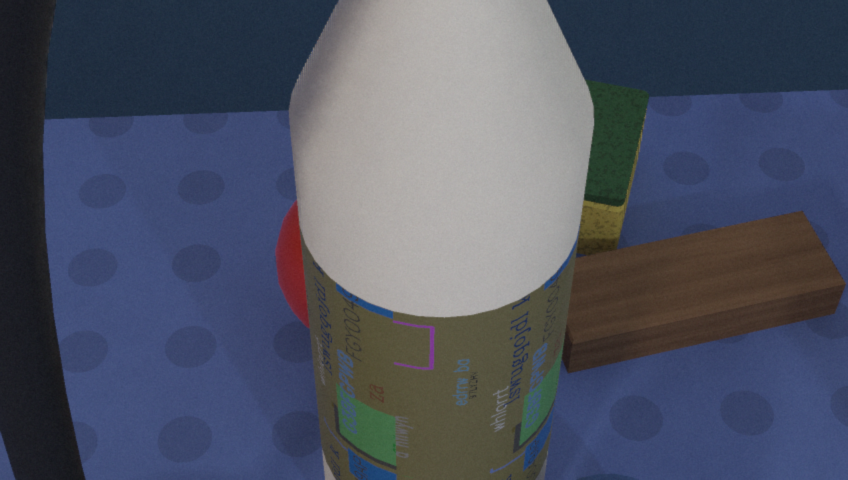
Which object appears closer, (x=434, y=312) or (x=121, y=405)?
(x=434, y=312)

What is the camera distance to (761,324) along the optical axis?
523mm

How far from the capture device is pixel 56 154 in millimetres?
586

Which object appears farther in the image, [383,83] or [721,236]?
[721,236]

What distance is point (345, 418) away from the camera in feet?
1.31

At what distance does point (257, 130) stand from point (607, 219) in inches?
6.43

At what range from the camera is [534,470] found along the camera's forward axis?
432 mm

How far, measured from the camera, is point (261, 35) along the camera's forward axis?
983 millimetres

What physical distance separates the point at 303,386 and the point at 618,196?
139 millimetres

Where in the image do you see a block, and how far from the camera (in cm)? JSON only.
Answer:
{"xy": [697, 290], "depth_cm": 51.3}

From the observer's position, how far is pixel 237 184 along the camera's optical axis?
0.57 metres

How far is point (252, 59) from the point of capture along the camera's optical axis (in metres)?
1.00

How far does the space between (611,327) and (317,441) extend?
0.378ft

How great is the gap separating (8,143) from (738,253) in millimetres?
377

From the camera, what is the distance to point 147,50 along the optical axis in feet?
3.24

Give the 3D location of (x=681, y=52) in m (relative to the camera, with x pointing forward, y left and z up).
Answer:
(1.019, -0.192, 0.140)

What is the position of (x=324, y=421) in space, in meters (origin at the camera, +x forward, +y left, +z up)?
(0.421, 0.031, -0.056)

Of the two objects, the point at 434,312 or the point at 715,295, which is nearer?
the point at 434,312
